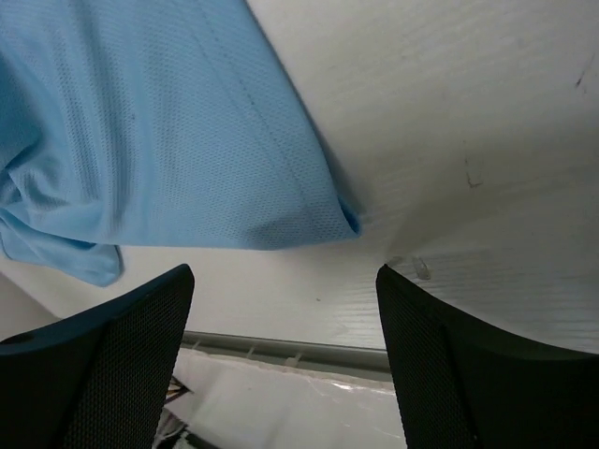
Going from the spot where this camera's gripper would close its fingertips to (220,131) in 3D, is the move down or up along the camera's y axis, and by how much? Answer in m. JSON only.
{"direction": "up", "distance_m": 0.054}

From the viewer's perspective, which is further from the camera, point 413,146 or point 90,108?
point 90,108

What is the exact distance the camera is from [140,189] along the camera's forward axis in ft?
0.63

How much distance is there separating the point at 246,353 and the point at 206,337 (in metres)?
0.05

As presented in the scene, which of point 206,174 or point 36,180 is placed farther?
point 36,180

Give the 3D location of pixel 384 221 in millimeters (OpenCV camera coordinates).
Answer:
(30, -3, 132)

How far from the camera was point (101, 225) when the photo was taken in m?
0.23

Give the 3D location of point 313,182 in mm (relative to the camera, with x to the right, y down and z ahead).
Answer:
(5, -17, 133)

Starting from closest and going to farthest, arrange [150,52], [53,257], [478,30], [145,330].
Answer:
1. [478,30]
2. [145,330]
3. [150,52]
4. [53,257]

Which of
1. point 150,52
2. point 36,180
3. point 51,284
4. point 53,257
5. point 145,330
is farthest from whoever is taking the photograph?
point 51,284

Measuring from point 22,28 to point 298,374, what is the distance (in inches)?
9.90

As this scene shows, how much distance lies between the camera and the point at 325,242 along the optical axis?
0.15 meters

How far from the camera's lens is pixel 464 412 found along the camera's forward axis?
7.0 cm

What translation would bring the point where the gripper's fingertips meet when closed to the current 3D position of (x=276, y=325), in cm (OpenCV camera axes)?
(-0.9, 4.6, 9.1)

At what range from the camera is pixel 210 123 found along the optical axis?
140 millimetres

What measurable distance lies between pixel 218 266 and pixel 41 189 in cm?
11.2

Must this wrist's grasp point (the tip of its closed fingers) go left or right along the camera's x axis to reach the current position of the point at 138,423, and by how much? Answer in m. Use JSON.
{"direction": "left", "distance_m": 0.037}

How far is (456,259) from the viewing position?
0.420 feet

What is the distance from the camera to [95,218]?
22.6cm

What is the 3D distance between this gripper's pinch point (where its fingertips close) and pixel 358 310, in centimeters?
5.2

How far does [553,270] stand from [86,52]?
0.19 m

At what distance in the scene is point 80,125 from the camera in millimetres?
171

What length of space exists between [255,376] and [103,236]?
17.5 centimetres

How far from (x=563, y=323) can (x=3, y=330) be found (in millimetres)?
896

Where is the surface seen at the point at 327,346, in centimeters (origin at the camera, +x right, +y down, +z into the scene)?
(1.7, 7.3, 22.8)

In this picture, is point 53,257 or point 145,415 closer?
point 145,415

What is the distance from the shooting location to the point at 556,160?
90 millimetres
